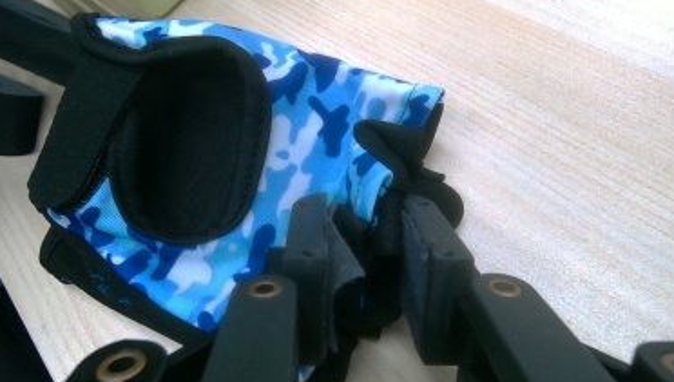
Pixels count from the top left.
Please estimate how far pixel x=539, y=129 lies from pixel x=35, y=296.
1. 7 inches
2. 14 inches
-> 1
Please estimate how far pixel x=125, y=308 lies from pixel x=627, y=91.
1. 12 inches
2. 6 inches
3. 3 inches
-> 2
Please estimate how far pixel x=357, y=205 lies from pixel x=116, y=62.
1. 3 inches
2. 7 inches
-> 1
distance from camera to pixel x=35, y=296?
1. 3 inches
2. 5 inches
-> 2
